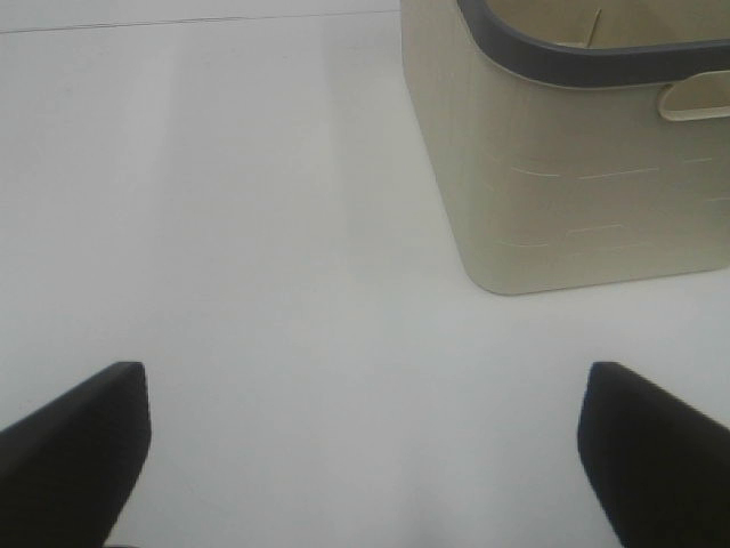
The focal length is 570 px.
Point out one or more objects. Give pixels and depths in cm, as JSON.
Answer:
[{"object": "beige bin", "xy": [559, 194], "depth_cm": 32.8}]

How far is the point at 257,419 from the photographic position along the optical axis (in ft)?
1.205

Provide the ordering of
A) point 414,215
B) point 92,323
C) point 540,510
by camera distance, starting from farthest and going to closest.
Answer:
point 414,215 → point 92,323 → point 540,510

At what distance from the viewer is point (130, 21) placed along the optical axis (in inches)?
26.83

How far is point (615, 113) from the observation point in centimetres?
28.0

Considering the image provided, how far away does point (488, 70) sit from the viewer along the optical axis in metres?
0.289

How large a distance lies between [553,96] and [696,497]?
21.9cm

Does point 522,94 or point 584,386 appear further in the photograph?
point 584,386

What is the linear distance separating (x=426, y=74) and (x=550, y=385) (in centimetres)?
25.9

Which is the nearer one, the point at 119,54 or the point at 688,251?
the point at 688,251

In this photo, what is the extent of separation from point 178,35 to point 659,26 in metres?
0.503

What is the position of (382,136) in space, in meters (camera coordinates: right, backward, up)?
(0.017, -0.540, 0.111)

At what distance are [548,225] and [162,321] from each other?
276 millimetres

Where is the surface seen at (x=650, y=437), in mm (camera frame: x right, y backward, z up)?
(48, -96, -31)

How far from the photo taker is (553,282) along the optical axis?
410 mm

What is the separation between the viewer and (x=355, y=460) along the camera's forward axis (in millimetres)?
349

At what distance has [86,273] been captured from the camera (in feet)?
1.463

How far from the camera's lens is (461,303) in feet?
1.374
